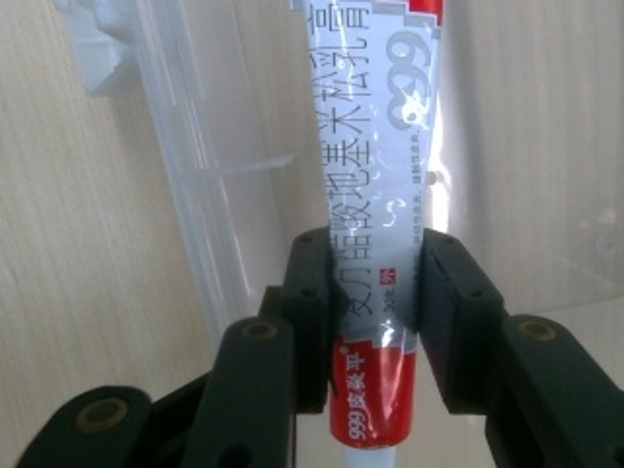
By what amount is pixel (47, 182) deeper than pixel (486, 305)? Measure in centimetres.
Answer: about 11.6 cm
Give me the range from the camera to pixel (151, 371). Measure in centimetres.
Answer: about 20.7 cm
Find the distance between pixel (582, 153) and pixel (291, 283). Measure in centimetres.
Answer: about 16.7 cm
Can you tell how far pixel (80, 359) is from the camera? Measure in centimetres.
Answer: about 20.5 cm
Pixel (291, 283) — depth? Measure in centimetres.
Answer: about 8.0 cm
